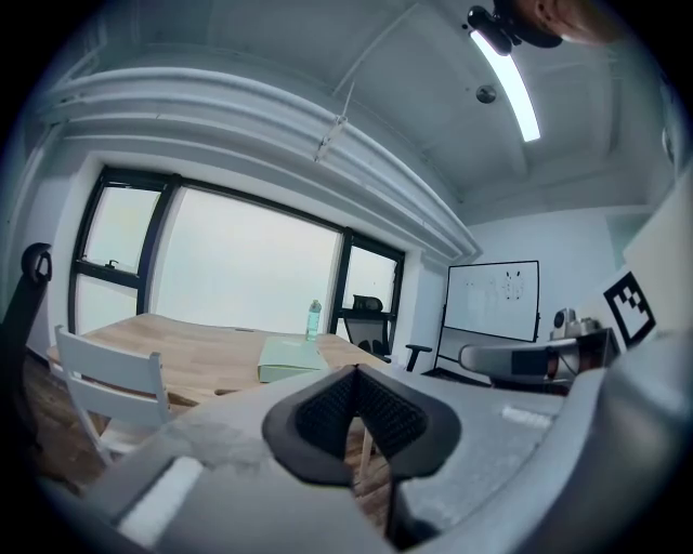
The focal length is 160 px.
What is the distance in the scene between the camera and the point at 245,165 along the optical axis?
0.908 metres

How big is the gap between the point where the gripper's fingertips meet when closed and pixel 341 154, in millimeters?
1251

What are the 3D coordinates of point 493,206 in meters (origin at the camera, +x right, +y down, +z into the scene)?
(2.269, -1.178, 1.957)

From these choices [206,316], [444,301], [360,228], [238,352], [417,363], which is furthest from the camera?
[444,301]

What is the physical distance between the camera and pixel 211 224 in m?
1.060

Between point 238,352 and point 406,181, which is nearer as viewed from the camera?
point 238,352

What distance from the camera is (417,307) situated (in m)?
1.871

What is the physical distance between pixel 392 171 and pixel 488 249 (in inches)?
80.55

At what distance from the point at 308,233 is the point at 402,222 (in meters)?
1.037

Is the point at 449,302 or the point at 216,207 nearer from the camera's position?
the point at 216,207

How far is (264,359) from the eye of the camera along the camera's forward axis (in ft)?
1.618

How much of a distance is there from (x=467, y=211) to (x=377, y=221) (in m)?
2.026

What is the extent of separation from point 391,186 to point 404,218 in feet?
1.787

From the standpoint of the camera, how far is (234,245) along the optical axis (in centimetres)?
116.8

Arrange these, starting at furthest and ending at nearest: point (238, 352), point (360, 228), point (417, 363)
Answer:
point (417, 363) > point (360, 228) > point (238, 352)

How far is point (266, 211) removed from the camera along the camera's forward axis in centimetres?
130.8

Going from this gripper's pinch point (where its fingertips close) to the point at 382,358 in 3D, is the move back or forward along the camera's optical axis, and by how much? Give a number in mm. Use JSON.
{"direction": "forward", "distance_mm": 775}

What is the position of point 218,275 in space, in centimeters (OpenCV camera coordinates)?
(-105.9, -3.8, 109.9)

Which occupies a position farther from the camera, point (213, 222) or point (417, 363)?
point (417, 363)

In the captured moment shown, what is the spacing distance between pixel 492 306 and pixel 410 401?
7.472ft

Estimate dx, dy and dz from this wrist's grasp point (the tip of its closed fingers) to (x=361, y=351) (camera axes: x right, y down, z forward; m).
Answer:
(0.061, 0.393, 0.861)

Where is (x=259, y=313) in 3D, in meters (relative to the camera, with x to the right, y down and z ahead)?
(-0.775, 0.284, 1.272)

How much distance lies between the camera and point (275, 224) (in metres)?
1.354

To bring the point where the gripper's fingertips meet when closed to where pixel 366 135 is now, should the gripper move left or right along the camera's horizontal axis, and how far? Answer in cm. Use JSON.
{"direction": "right", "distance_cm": 9.3}

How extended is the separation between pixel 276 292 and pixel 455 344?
2307mm

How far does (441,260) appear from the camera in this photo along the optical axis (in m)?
2.241

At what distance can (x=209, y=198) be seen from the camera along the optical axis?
1.033 metres
